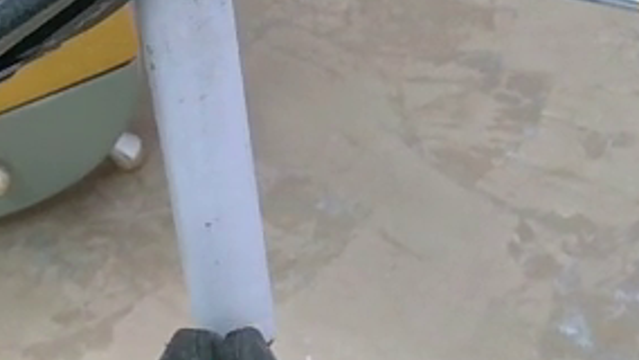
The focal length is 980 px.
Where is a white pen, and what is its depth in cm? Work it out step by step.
Location: (210, 142)
Edge pixels: (159, 132), (248, 120)
Size in the image = sqrt((248 - 159)**2 + (132 - 120)**2) = 90 px
Physical size ~ 1.2 cm
Depth = focal length * physical size / size in the image = 980 * 1.2 / 90 = 13.1 cm
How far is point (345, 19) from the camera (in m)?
0.707
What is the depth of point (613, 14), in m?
0.637
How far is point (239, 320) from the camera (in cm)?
14.1
